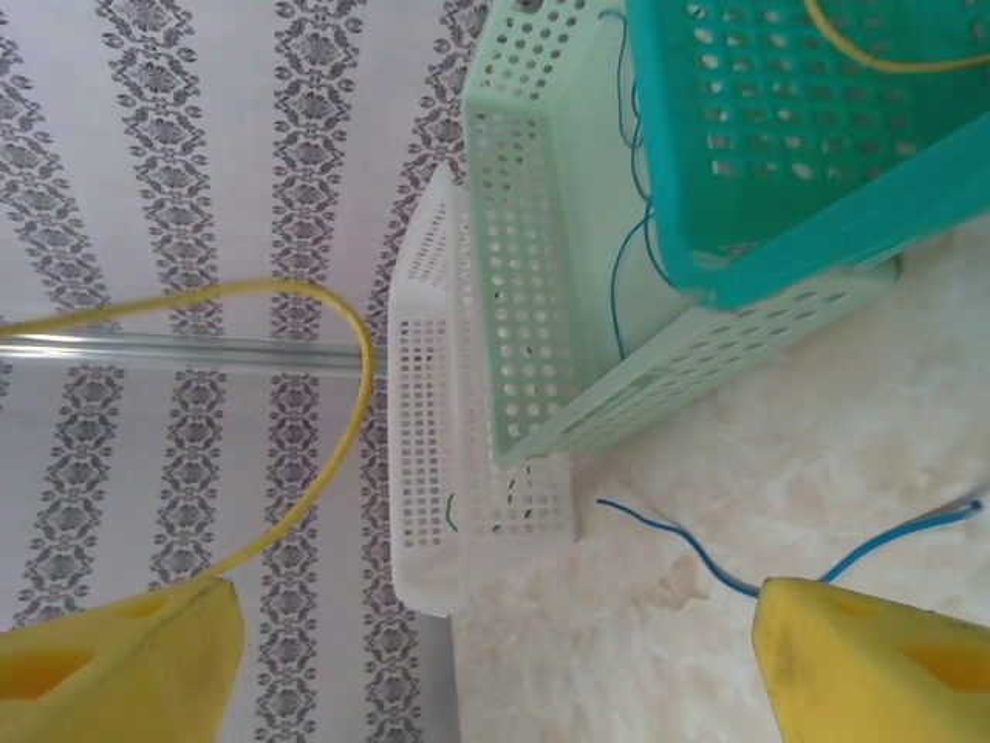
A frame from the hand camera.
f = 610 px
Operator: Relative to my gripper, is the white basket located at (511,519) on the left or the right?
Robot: Should be right.
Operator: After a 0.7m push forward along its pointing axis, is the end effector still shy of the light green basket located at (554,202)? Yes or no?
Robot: No.
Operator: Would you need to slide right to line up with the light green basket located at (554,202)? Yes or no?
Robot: Yes.
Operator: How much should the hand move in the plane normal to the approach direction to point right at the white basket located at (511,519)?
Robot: The gripper should go 1.2cm to the right and 20.3cm down.
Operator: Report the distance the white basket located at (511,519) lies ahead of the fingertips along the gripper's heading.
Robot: It's 27.3cm.
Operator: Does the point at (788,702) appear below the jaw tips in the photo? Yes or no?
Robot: Yes.
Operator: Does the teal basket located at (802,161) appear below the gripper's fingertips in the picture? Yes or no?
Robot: No.
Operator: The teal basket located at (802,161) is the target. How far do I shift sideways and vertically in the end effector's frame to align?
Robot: The in-plane displacement from the gripper axis to the teal basket located at (802,161) amounts to 10.2cm to the right and 5.0cm up.
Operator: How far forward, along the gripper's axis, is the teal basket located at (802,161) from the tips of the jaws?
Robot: Approximately 14.3cm.
